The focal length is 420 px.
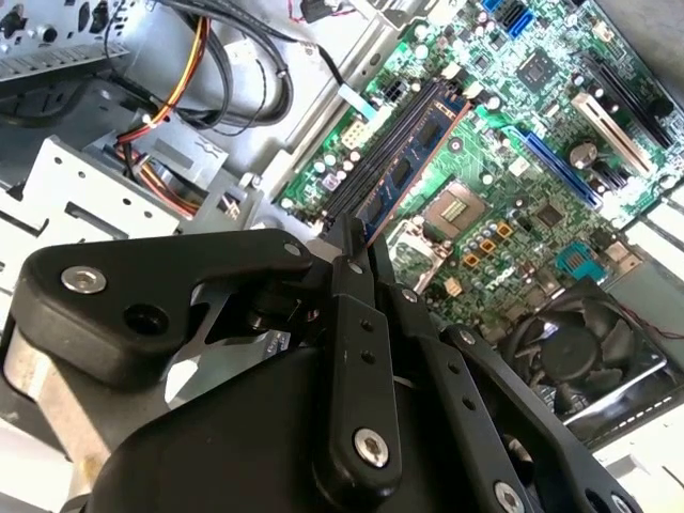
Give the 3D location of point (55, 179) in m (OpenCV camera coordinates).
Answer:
(-0.123, -0.033, 0.179)

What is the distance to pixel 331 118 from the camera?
31.7 cm

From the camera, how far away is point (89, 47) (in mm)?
251

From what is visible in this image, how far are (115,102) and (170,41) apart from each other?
0.218ft

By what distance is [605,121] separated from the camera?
0.298m

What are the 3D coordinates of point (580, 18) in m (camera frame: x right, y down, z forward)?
(0.158, -0.156, 0.275)

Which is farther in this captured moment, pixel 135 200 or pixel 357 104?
pixel 357 104

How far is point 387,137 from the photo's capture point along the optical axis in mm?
311

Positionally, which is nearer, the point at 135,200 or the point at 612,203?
the point at 135,200

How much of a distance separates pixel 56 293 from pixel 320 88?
0.915 ft

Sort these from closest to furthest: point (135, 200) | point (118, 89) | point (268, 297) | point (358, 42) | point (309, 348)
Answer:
1. point (309, 348)
2. point (268, 297)
3. point (135, 200)
4. point (118, 89)
5. point (358, 42)

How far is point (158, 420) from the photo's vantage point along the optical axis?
6.1 centimetres

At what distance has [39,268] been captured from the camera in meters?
0.068

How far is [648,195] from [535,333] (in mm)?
148

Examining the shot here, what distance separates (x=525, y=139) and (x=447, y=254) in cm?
11.1

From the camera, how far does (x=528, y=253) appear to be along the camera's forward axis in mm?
370

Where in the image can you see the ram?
(413, 159)

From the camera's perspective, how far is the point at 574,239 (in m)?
0.364
